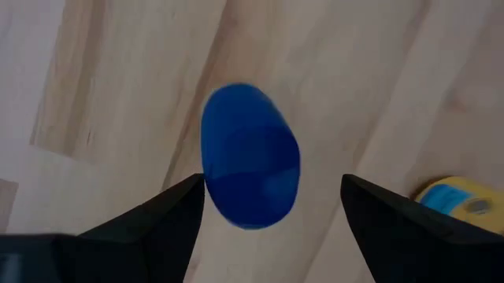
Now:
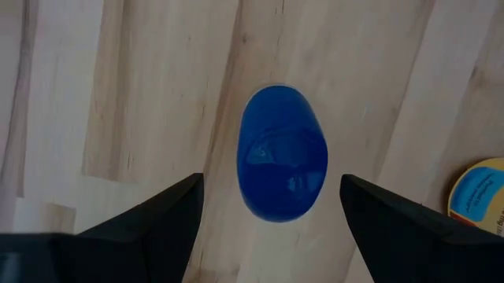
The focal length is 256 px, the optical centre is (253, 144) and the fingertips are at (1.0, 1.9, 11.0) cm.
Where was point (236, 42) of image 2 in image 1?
[225, 23]
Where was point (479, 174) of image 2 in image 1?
[441, 190]
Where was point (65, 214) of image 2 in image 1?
[5, 189]
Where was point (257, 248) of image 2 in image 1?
[219, 246]
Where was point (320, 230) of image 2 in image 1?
[286, 231]
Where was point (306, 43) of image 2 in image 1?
[295, 40]
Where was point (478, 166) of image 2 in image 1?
[441, 183]
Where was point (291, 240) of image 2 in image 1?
[255, 241]
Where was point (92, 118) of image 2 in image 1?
[50, 83]
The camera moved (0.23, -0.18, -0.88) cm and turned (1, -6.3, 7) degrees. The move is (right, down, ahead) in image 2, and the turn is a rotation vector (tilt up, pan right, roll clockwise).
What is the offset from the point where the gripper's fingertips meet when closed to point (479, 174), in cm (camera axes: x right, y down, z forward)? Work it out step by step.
In image 1: (441, 190)
Lens distortion: small
Corrected for the turn = (441, 190) rotated by (-1, 6.3, -7) degrees = (494, 172)
Parallax in x = 494 - 479 = 15 px
Pixels from centre = 494 - 253 = 241 px
Depth = (focal length · move right - pixels from centre · move ahead) / parallax = (256 · 0.23 - 241 · (-0.88)) / 15 = (58.88 - (-212.08)) / 15 = 270.96 / 15 = 18.1 cm
Right of the camera ≈ 16.2 cm
Down from the camera ≈ 2.2 cm
From the fingertips = (right, down, depth) - fingertips = (16.2, 2.2, 18.1) - (1.0, 1.9, 11.0) = (15.2, 0.3, 7.1) cm
If I closed now, would that point be between the fingertips? no
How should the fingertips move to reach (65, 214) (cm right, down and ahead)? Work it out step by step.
In image 1: (5, 189)
Lens distortion: small
Corrected for the turn = (5, 189) rotated by (-1, 6.3, -7) degrees = (60, 215)
Parallax in x = 60 - 65 = -5 px, too small to triangulate
Estimated depth ≈ 20.3 cm
Right of the camera ≈ -15.1 cm
Down from the camera ≈ 5.6 cm
From the fingertips = (right, down, depth) - fingertips = (-15.1, 5.6, 20.3) - (1.0, 1.9, 11.0) = (-16.1, 3.7, 9.3) cm
If I closed now, would that point be between the fingertips? no
